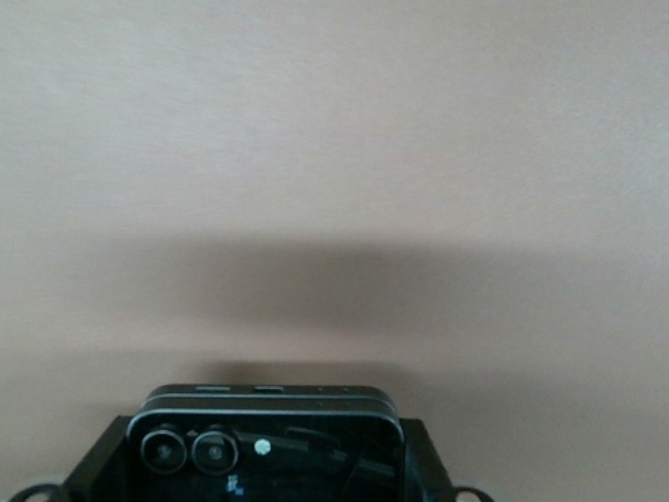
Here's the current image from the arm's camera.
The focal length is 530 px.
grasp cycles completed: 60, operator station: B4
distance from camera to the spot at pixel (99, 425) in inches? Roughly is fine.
7 inches
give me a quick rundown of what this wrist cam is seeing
Mostly a plain beige-grey surface with soft dark shadows across it. At the bottom edge there's a glossy black phone-like device with two round camera lenses, sitting in a black mount. Nothing else is lying on the surface.
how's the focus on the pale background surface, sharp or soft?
Soft and a bit grainy
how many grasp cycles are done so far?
60 cycles
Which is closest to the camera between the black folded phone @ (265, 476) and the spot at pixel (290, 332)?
The black folded phone @ (265, 476)
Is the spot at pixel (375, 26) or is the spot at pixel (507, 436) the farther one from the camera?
The spot at pixel (507, 436)
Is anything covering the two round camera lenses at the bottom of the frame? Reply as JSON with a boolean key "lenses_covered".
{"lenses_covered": false}
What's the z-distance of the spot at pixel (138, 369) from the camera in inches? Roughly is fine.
7 inches
